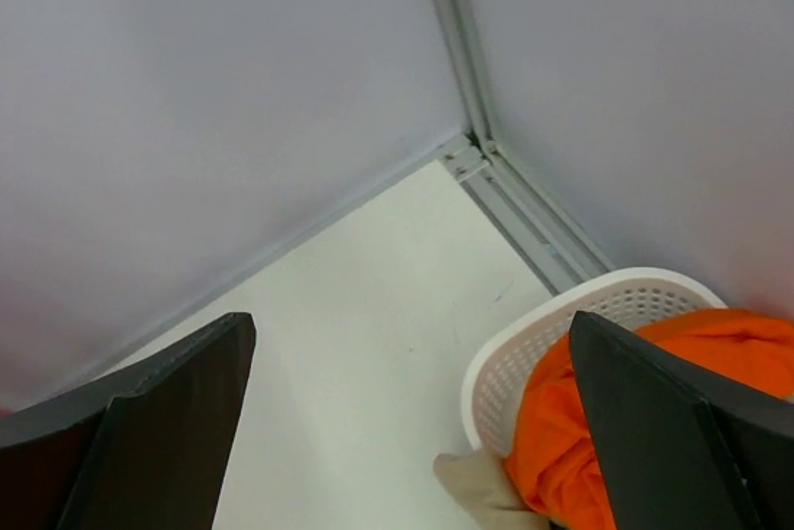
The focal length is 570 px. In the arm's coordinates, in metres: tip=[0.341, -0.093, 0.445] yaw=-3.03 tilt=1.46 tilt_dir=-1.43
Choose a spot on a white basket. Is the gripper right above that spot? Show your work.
White basket: pixel (633, 298)
Going straight down, the gripper lands at: (541, 512)
Error right in the image ≈ 0.100 m
Error up in the image ≈ 0.182 m
Image right, in the arm's axes = (cos(yaw), sin(yaw)) = (cos(-3.03), sin(-3.03)) = (-0.994, -0.111)
Image up, in the arm's axes = (-sin(yaw), cos(yaw)) = (0.111, -0.994)
Move = error right × image right + error up × image up = 0.100 × (-0.994, -0.111) + 0.182 × (0.111, -0.994) = (-0.079, -0.192) m
New position = tip + move = (0.341, -0.093) + (-0.079, -0.192) = (0.262, -0.285) m
Distance to move = √((-0.079)² + (-0.192)²) = 0.208 m
Lined up (within 0.02 m)? 0.208 ≥ 0.02, so no
